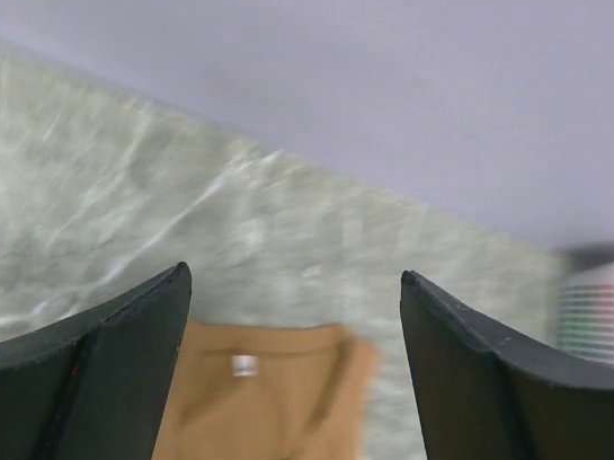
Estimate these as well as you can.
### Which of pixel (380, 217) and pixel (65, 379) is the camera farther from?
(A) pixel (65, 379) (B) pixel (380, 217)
B

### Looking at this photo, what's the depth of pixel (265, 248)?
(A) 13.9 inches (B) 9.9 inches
A

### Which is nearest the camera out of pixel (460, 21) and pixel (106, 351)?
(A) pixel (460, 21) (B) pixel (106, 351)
B

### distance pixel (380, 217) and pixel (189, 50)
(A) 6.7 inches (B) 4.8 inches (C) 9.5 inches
C

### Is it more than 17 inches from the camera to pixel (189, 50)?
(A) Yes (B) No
B

